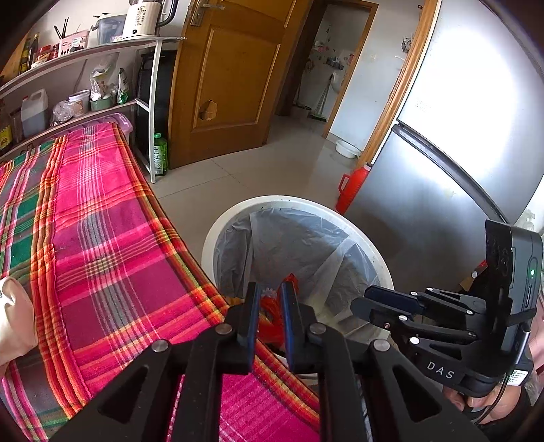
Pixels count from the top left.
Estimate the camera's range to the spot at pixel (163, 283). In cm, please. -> Approximately 12.6 cm
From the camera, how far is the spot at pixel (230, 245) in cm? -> Approximately 27.4 cm
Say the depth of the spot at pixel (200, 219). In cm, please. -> Approximately 87.4 cm
